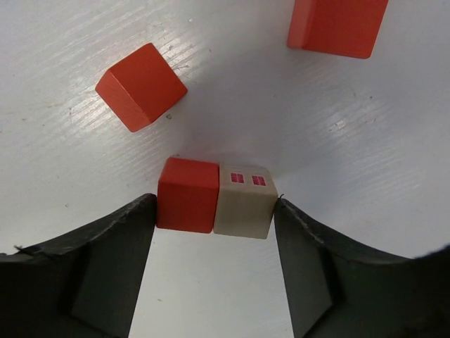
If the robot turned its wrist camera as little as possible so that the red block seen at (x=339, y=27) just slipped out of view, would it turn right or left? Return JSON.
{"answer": "left"}
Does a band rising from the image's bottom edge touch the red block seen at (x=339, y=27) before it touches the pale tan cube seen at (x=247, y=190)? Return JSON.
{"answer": "no"}
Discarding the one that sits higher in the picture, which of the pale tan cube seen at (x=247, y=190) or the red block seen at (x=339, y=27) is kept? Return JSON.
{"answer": "the pale tan cube"}
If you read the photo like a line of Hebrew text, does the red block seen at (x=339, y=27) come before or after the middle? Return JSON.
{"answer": "before"}
